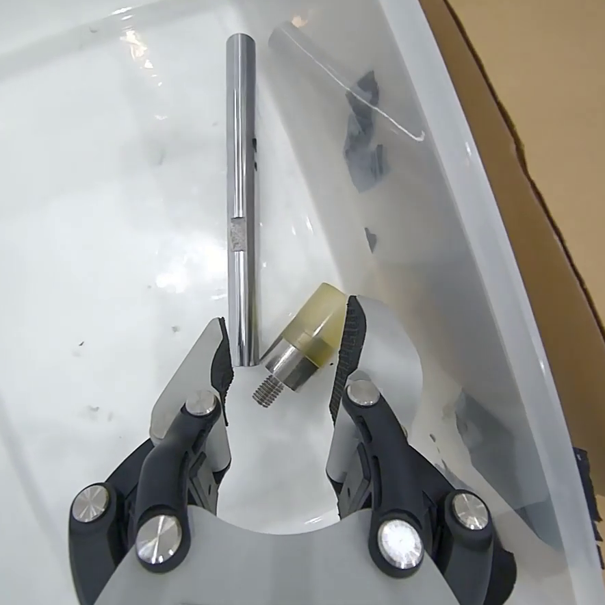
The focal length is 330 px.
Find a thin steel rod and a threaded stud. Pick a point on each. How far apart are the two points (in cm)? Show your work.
Thin steel rod: at (241, 191), depth ≈ 14.6 cm
Threaded stud: at (313, 342), depth ≈ 14.0 cm
Difference across the image ≈ 7.4 cm
Depth difference = 14.6 - 14.0 = 0.6 cm
Distance = sqrt(difference across the image^2 + depth difference^2) = sqrt(7.4^2 + 0.6^2) = 7.4 cm
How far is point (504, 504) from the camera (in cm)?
9.4
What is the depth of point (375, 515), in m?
0.062
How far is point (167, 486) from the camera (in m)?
0.066
